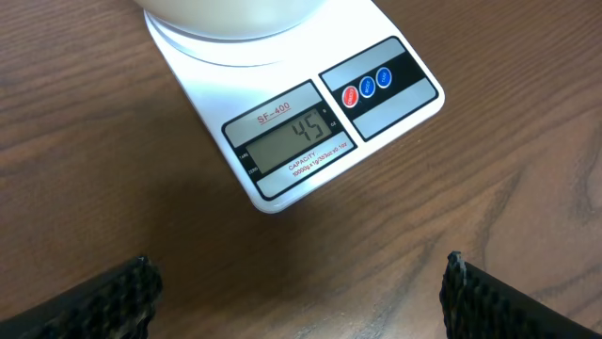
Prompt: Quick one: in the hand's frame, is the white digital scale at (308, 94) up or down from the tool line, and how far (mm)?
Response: up: 29 mm

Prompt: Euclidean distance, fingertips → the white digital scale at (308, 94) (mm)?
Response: 131 mm

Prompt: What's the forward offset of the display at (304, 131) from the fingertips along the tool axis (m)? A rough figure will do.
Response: 0.11 m

